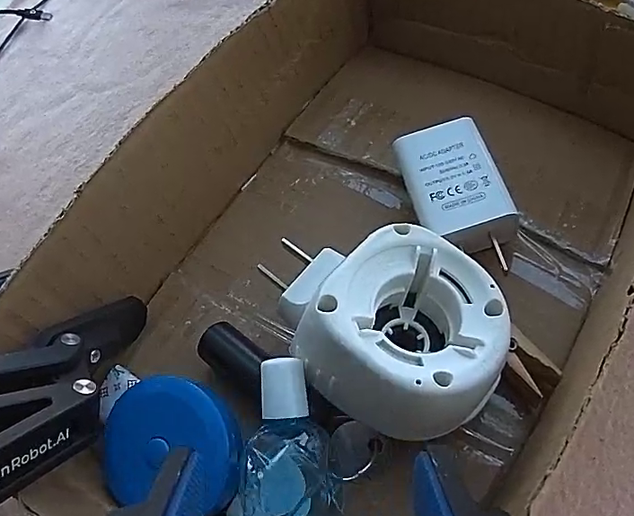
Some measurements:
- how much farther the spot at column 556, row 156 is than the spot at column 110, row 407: 4.2cm
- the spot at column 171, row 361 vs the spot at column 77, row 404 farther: the spot at column 171, row 361
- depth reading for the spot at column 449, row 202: 19.4cm
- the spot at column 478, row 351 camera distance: 14.3cm
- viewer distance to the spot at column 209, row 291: 22.2cm
